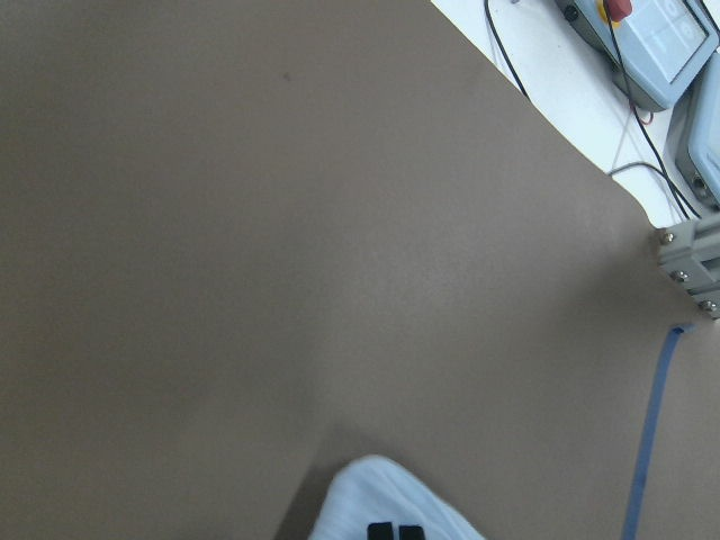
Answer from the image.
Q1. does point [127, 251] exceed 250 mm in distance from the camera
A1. No

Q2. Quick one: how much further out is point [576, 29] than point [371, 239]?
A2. 314 mm

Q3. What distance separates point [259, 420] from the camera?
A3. 198 mm

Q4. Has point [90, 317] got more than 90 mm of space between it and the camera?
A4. Yes

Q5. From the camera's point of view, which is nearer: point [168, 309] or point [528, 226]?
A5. Point [168, 309]

